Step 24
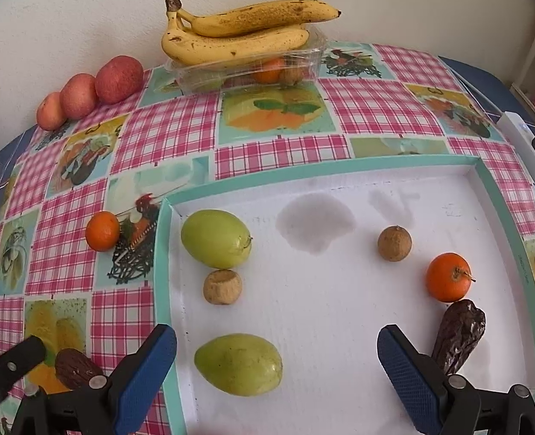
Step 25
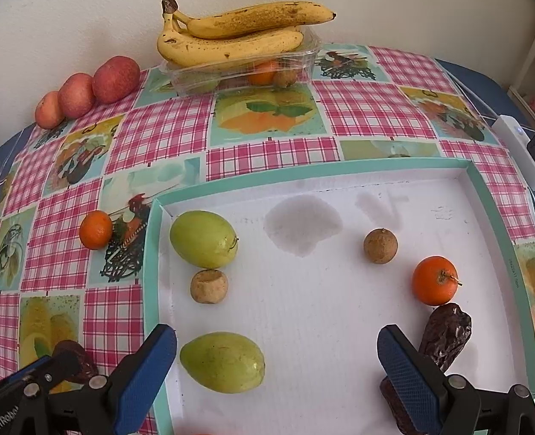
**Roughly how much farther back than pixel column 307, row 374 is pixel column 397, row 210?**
Around 5.5 cm

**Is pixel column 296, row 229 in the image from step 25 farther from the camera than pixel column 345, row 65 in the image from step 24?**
No

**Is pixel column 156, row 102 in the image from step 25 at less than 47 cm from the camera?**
Yes

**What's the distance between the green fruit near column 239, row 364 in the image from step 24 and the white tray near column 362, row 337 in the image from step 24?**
Around 8.7 cm

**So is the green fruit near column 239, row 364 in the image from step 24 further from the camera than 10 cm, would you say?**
Yes

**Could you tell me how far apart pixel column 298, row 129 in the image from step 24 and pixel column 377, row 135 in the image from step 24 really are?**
Around 7.9 cm

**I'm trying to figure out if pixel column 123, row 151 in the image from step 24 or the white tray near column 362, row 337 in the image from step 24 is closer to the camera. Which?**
The white tray near column 362, row 337 in the image from step 24

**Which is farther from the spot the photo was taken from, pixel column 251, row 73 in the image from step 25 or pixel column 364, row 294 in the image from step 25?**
Pixel column 251, row 73 in the image from step 25

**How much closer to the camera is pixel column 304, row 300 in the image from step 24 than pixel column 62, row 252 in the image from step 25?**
4.3 cm

